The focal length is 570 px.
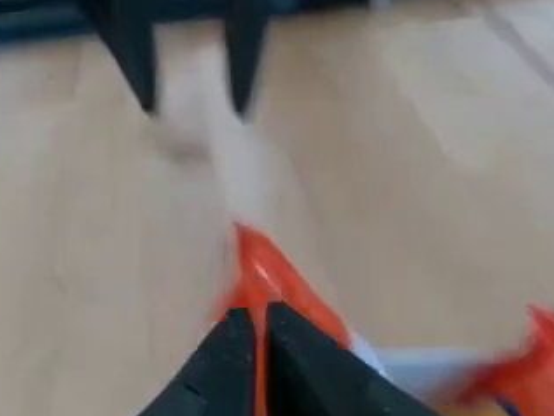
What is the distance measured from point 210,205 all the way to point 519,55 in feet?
0.887

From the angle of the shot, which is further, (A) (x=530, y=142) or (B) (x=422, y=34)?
(B) (x=422, y=34)

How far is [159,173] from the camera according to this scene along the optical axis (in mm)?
347

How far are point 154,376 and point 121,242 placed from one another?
89 mm

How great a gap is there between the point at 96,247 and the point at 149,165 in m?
0.074

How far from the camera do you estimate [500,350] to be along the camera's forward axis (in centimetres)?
25.7

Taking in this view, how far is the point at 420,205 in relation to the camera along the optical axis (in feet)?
1.072

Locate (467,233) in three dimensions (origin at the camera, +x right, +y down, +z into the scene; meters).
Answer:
(0.097, 0.014, 0.310)

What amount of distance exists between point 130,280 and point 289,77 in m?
0.216

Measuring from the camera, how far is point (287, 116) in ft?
1.292

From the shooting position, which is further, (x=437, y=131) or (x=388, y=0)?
(x=388, y=0)

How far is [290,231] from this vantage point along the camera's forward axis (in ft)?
1.017

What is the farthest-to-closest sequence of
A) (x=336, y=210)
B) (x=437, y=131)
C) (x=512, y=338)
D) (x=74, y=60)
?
(x=74, y=60), (x=437, y=131), (x=336, y=210), (x=512, y=338)

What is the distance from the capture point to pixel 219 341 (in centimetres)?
8.6

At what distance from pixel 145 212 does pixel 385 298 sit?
0.456 ft

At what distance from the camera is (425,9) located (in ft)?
1.670

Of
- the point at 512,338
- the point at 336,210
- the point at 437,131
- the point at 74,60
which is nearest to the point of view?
the point at 512,338

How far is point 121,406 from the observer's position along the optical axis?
228mm

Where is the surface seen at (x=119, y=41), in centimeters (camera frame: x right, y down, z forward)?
(-5.0, -5.3, 17.9)

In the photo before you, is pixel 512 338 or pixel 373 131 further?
pixel 373 131

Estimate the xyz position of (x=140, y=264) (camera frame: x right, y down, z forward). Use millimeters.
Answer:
(-71, 30, 289)

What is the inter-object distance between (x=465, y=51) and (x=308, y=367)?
1.386ft

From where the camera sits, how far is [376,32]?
1.582ft
